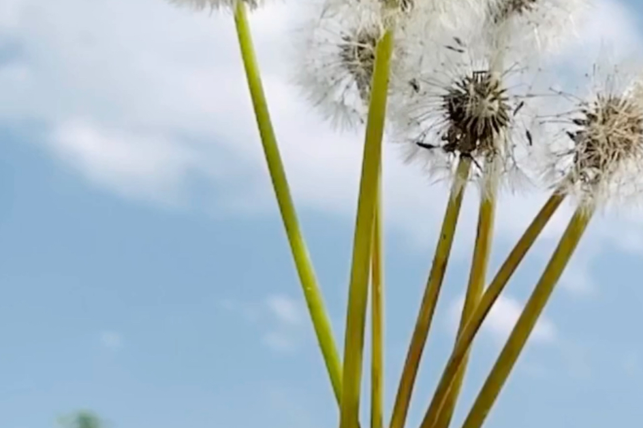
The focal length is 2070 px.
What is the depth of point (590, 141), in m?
0.51
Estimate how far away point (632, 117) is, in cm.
51.9
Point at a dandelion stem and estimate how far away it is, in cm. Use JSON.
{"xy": [285, 205], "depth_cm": 51.6}
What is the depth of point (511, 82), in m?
0.53
